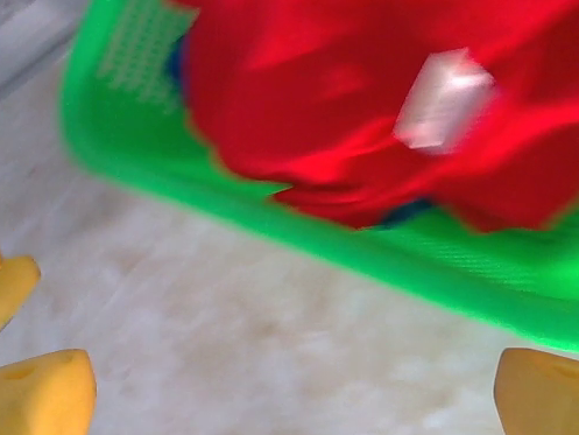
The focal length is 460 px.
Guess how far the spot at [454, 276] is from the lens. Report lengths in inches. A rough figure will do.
Measured from the camera, the spot at [454, 276] is 7 inches away.
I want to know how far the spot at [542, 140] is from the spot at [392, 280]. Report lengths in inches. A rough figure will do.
In the real scene, the spot at [542, 140] and the spot at [392, 280] are separated by 3 inches, point to point.
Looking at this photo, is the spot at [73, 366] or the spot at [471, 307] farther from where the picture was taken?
Of the spot at [73, 366] and the spot at [471, 307], the one farther from the camera is the spot at [471, 307].
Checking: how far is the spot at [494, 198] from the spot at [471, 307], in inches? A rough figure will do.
In the real scene, the spot at [494, 198] and the spot at [471, 307] are separated by 2 inches, point to point.
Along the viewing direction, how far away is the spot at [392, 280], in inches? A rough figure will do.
As far as I can tell, the spot at [392, 280] is 7 inches from the camera.
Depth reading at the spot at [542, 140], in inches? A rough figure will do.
Relative to the camera, the spot at [542, 140] sits at a depth of 7 inches.
